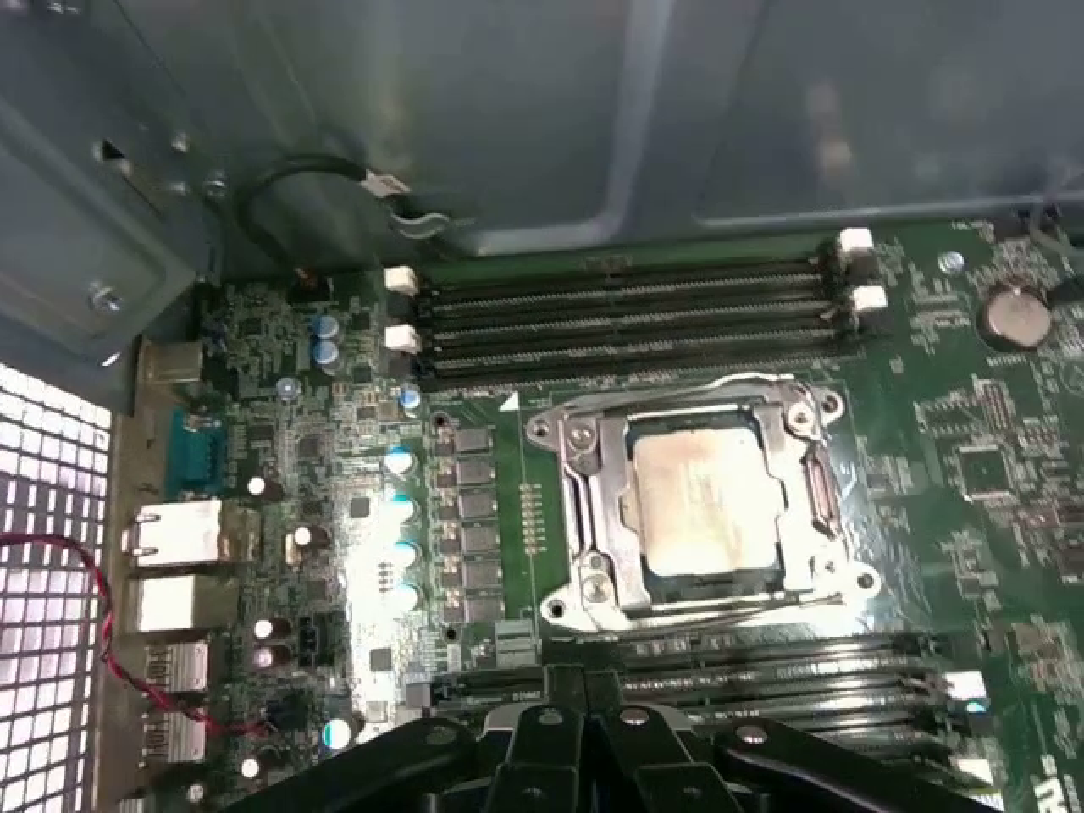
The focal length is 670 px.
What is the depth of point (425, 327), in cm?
21.5
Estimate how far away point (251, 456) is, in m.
0.220
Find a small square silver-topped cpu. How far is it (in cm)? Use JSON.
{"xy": [708, 500], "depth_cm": 20.5}
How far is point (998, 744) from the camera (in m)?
0.193
